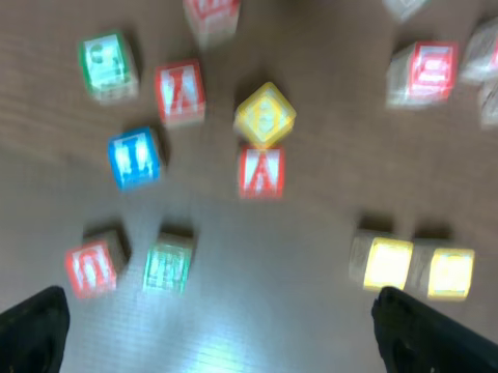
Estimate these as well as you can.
After a horizontal flip of the picture, which one should I tell a viewer is the rightmost, the red-lettered cube at [180, 88] or the yellow-topped cube at [387, 267]? the red-lettered cube
To reach the yellow-topped cube at [387, 267] from the image centre, should the gripper move towards or away from the image's left edge? away from
